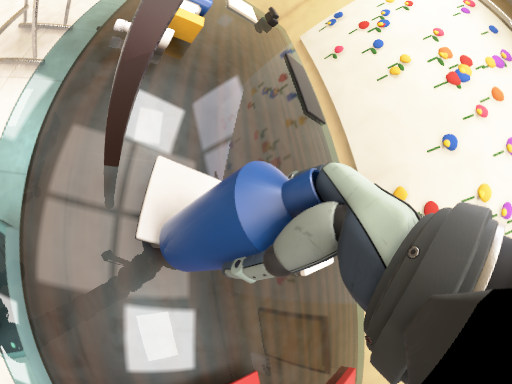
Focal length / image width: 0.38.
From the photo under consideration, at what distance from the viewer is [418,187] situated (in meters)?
1.00

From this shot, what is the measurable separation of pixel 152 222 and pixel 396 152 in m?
1.50

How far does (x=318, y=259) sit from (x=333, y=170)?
50 mm

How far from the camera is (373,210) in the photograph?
62 mm

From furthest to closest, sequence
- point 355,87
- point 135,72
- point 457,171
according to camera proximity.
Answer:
point 355,87, point 457,171, point 135,72

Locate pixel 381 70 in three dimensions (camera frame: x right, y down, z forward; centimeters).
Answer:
(105.7, -102.4, 118.0)

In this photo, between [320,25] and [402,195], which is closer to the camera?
[402,195]

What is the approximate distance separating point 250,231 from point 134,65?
0.12m

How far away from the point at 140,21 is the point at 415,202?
149.7 centimetres

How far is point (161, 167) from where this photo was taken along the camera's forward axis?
22.8 centimetres

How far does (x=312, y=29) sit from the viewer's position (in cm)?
171.1

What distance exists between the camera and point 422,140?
98.0 cm

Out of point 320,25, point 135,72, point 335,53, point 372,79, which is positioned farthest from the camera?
point 320,25

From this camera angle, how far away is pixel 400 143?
3.644 ft

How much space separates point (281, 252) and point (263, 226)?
2.2cm

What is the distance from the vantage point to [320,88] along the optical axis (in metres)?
1.71

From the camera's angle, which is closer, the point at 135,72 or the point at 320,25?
the point at 135,72

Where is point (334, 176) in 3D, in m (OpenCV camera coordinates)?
(0.041, -0.008, 0.096)

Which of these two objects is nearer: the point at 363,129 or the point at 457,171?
the point at 457,171

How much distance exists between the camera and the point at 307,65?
1831 millimetres

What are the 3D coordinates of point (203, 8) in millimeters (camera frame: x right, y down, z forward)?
(-145, -505, 354)

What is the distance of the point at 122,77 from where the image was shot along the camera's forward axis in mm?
87

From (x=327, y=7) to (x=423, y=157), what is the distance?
2.22m
